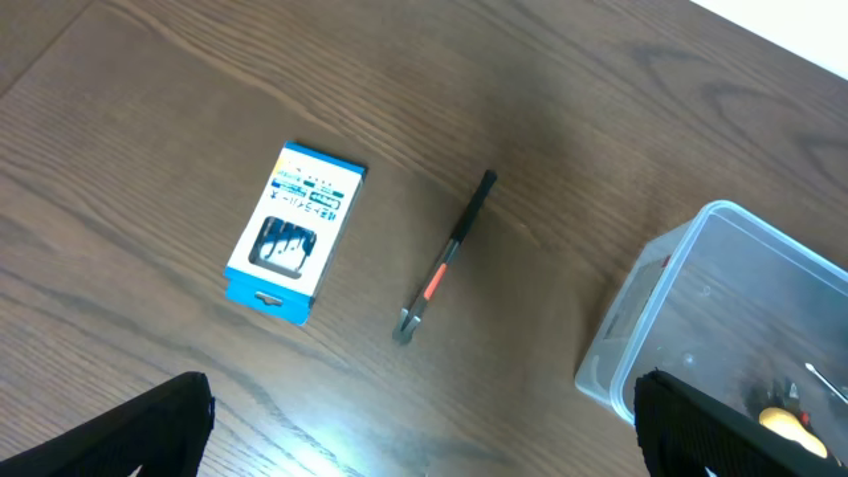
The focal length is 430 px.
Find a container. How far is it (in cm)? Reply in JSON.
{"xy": [729, 312], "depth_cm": 41.0}
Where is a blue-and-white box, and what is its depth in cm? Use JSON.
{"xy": [278, 265], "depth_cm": 37.2}
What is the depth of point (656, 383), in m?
0.087
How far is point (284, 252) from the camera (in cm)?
37.5
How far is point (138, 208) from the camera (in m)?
0.393
